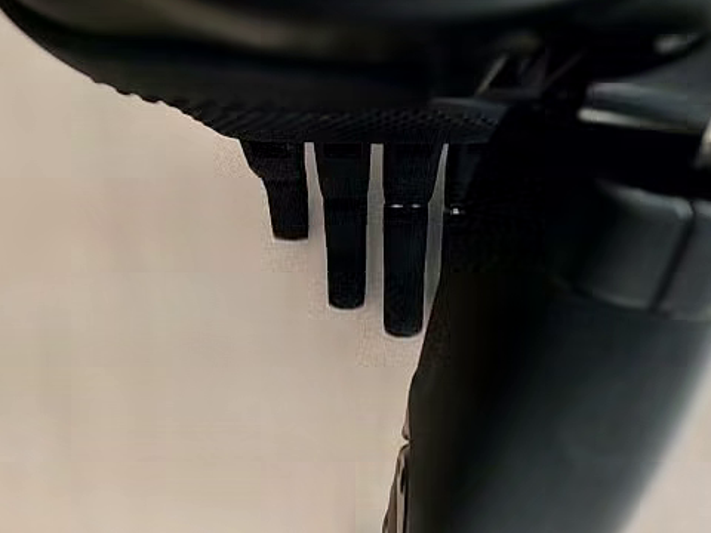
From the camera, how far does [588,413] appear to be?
42 millimetres

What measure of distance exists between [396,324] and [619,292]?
0.534 feet

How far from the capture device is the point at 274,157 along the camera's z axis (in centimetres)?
15.0

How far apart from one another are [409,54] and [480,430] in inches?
1.55

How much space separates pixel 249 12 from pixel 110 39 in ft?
0.054

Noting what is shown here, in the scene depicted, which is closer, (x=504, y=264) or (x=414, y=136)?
(x=504, y=264)

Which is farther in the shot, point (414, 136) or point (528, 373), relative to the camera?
point (414, 136)

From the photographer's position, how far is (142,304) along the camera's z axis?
24.3 cm

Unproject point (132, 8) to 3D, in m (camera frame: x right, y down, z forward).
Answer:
(-0.021, -0.025, 0.044)

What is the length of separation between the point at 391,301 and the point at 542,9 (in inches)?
6.13

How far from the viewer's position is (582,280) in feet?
0.122

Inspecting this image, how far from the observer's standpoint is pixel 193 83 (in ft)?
0.172

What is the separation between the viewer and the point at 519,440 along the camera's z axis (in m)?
0.045

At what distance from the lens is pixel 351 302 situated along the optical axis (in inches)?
7.99

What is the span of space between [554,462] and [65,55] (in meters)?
0.070

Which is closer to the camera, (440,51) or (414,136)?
(440,51)

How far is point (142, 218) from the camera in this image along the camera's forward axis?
235mm

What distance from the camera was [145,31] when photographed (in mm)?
46

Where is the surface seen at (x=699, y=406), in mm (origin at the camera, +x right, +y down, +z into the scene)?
(145, 59, 179)

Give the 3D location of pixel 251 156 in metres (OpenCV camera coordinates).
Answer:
(-0.036, -0.038, 0.154)
